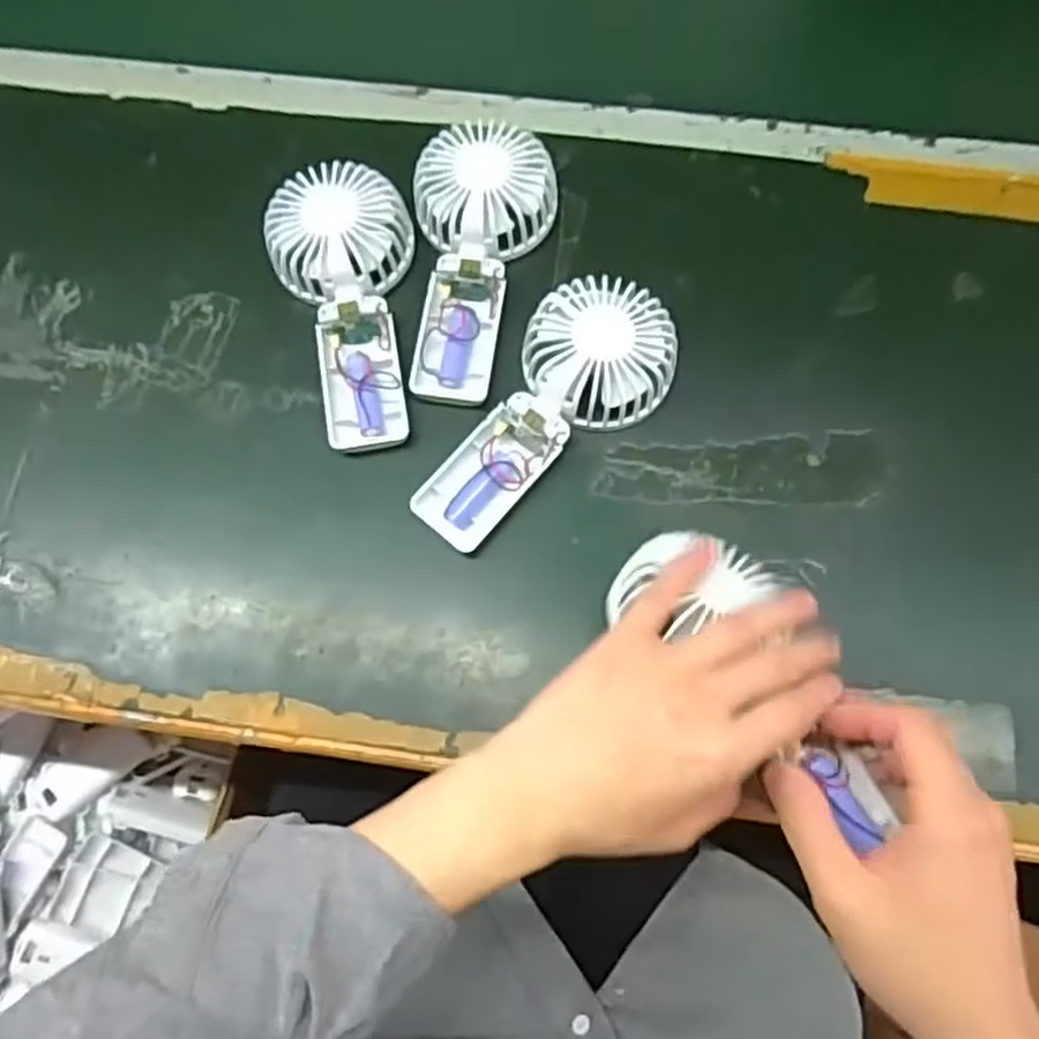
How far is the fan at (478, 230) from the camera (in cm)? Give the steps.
Endpoints: (487, 121), (480, 405)
Real span ≈ 17.2 cm
Span in the image = √((487 − 480)² + (405 − 121)²) = 284 px
Focal length ≈ 800 px
Depth = focal length × real span / span in the image = 800 × 17.2 / 284 = 48.5 cm
